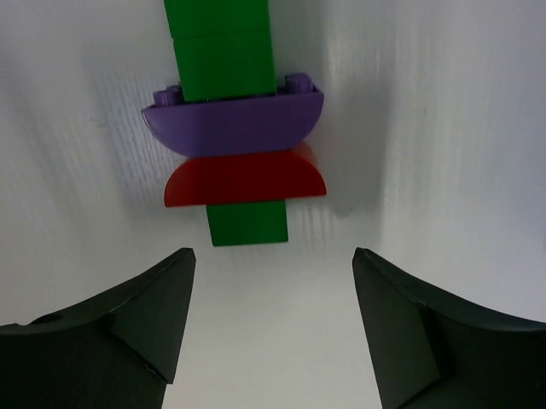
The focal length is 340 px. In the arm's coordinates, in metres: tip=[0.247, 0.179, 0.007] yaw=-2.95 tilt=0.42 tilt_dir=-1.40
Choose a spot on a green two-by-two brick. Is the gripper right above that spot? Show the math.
Green two-by-two brick: at (220, 36)
Where the gripper would land: (272, 232)
Offset right in the picture ≈ -0.016 m
Offset up in the picture ≈ 0.087 m
Picture right, in the arm's axes = (cos(yaw), sin(yaw)) = (cos(-2.95), sin(-2.95)) = (-0.982, -0.190)
Picture up, in the arm's axes = (-sin(yaw), cos(yaw)) = (0.190, -0.982)
Move = offset right × picture right + offset up × picture up = -0.016 × (-0.982, -0.190) + 0.087 × (0.190, -0.982) = (0.032, -0.082) m
Target = tip + move = (0.247, 0.179) + (0.032, -0.082) = (0.279, 0.097) m
Distance to move = √(0.032² + (-0.082)²) = 0.088 m
Lined up (within 0.02 m)? 0.088 ≥ 0.02, so no
